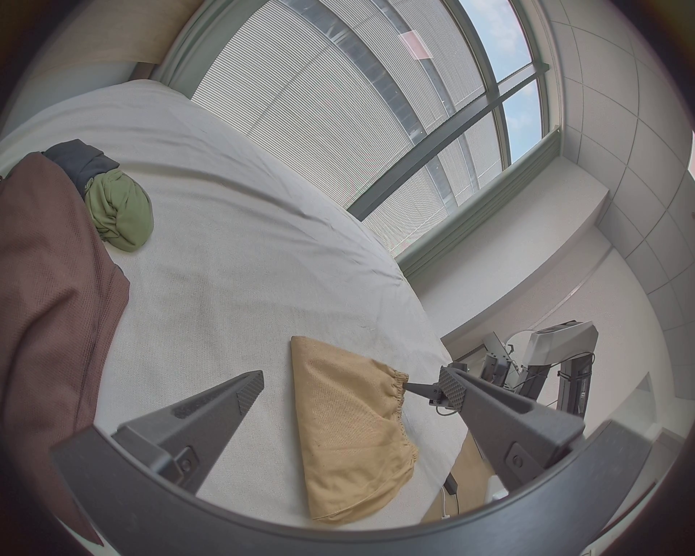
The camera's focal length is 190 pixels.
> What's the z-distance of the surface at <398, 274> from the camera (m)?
It's 1.253 meters away.
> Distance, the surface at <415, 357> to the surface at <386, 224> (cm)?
approx 126.5 centimeters
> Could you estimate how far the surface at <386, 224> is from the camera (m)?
1.602 meters.
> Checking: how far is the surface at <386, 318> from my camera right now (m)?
It's roughly 0.625 meters from the lens.
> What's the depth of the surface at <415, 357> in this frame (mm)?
Close to 586 millimeters.
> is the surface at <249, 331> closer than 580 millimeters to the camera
yep
